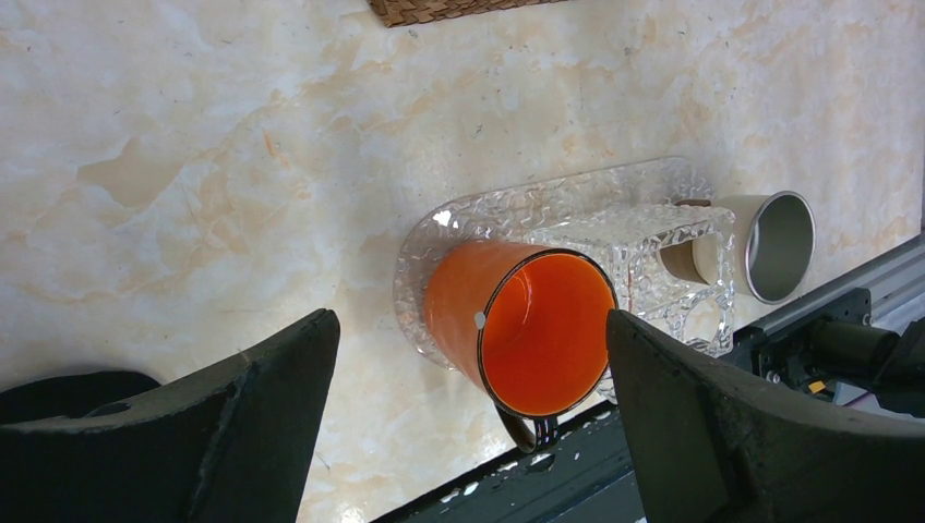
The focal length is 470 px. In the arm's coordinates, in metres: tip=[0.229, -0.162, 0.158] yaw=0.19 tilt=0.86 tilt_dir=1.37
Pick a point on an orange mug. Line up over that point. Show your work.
Orange mug: pixel (524, 327)
Going straight down, the gripper lands at: (369, 272)
Error right in the image ≈ 0.102 m
Error up in the image ≈ -0.040 m
Image right, in the arm's axes = (cos(yaw), sin(yaw)) = (cos(0.19), sin(0.19)) = (0.982, 0.189)
Image up, in the arm's axes = (-sin(yaw), cos(yaw)) = (-0.189, 0.982)
Move = error right · image right + error up · image up = 0.102 · (0.982, 0.189) + (-0.040) · (-0.189, 0.982) = (0.108, -0.020) m
Goal = tip + move = (0.229, -0.162) + (0.108, -0.020) = (0.337, -0.182) m
Distance to move = √(0.108² + (-0.020)²) = 0.110 m
Lined up to begin with (within 0.02 m)? 0.110 ≥ 0.02, so no
